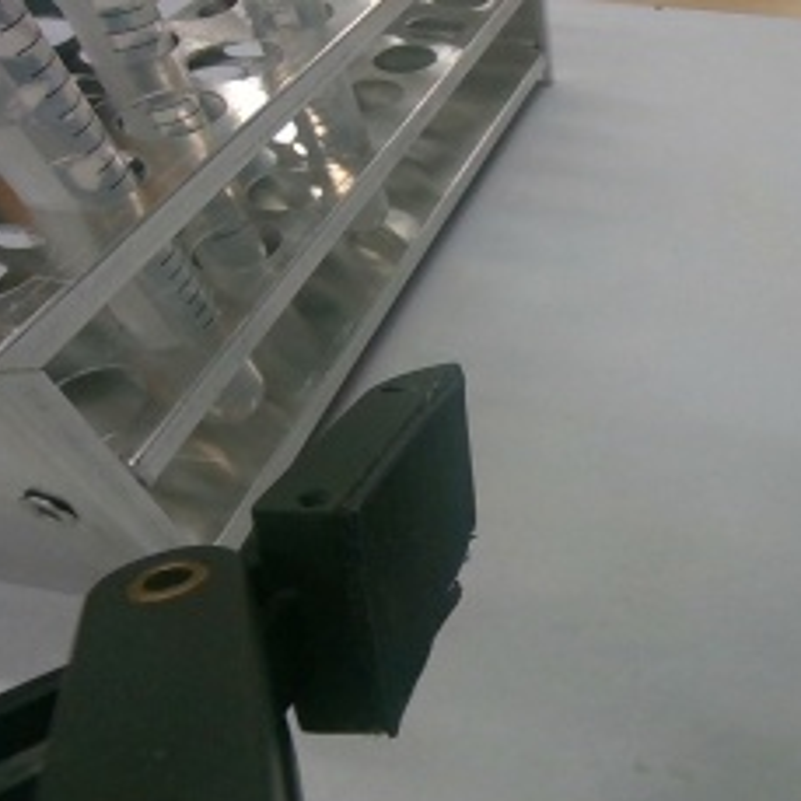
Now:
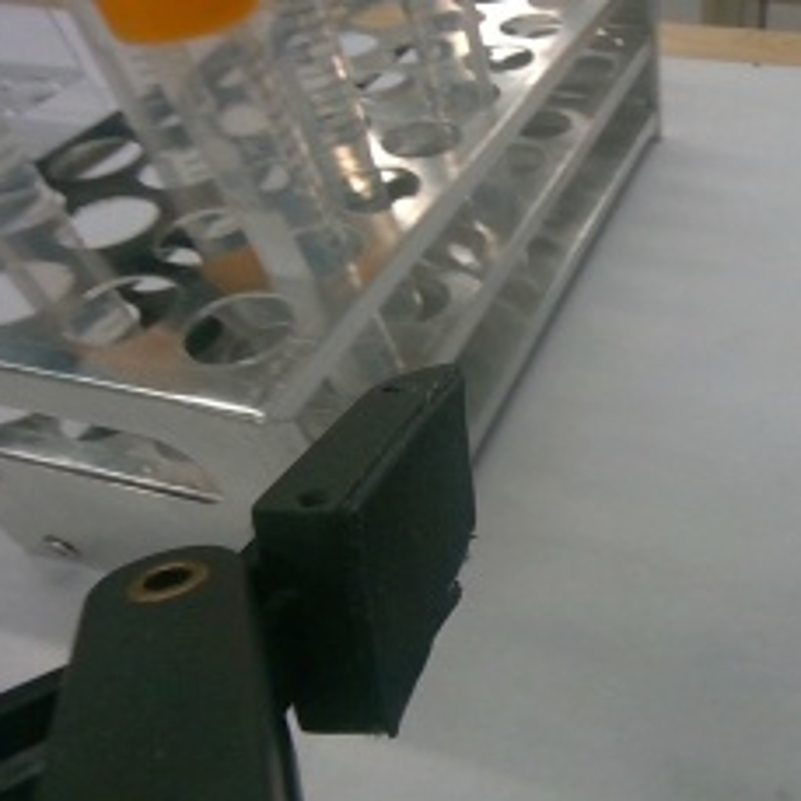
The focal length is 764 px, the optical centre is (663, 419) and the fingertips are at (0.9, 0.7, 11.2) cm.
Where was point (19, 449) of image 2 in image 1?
out of view
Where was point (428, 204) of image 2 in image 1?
[235, 128]
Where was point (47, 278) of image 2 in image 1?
out of view
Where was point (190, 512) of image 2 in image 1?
out of view
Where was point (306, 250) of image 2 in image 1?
[68, 176]
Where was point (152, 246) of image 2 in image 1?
out of view
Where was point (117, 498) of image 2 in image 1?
out of view
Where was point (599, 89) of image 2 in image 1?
[472, 24]
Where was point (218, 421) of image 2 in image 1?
out of view
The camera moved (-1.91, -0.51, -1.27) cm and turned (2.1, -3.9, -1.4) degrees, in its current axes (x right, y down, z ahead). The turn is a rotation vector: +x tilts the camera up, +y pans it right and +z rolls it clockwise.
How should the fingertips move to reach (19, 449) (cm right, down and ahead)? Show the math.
Match in image 1: out of view, so can't triangulate
Estimated depth ≈ 15.4 cm
Right of the camera ≈ -13.2 cm
Down from the camera ≈ 0.6 cm
From the fingertips = (right, down, depth) - fingertips = (-13.2, 0.6, 15.4) - (0.9, 0.7, 11.2) = (-14.1, -0.1, 4.2) cm
Is that point where the fingertips would close? no
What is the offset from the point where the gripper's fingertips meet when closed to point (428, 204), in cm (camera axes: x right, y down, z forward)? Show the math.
Match in image 1: (235, 128)
Lens distortion: small
With the camera's turn undone = (235, 128) rotated by (-2.1, 3.9, 1.4) degrees = (312, 160)
Disparity in x = 312 - 428 = -116 px
Pixels from centre = 312 - 663 = -351 px
Depth = (focal length × move right - pixels from centre × move ahead) / disparity = (764 × (-1.91) - (-351) × (-1.27)) / (-116) = (-1459.24 - 445.77) / (-116) = -1905.01 / (-116) = 16.4 cm
Right of the camera = (x - centre x) × depth / focal length = (428 - 663) × 16.4 / 764 = -5.0 cm
Down from the camera = (y - centre y) × depth / focal length = (204 - 419) × 16.4 / 764 = -4.6 cm
From the fingertips = (right, down, depth) - fingertips = (-5.0, -4.6, 16.4) - (0.9, 0.7, 11.2) = (-5.9, -5.3, 5.2) cm
Is that point where the fingertips would close? no
